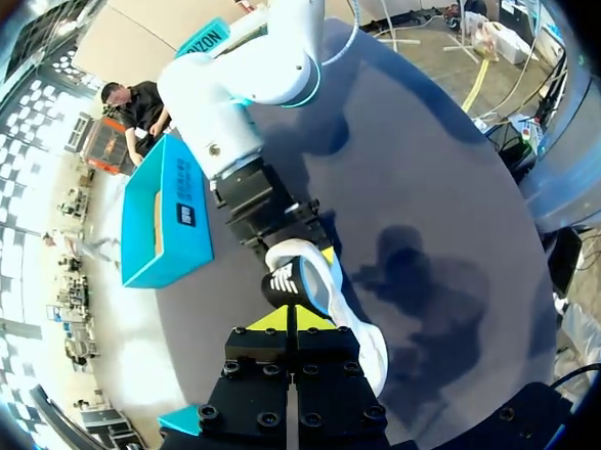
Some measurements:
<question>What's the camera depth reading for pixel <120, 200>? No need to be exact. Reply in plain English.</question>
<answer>The image puts pixel <120, 200> at a depth of 289 cm.</answer>
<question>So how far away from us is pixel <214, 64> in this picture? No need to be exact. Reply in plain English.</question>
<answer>From the lens, pixel <214, 64> is about 21 cm away.</answer>
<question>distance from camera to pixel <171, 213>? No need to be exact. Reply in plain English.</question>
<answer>The z-distance from the camera to pixel <171, 213> is 42 cm.</answer>
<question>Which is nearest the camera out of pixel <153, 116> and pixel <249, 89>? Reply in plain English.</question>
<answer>Depth-wise, of pixel <153, 116> and pixel <249, 89>, the nearer is pixel <249, 89>.</answer>
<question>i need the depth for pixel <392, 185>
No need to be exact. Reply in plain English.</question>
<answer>Pixel <392, 185> sits 34 cm from the camera.</answer>
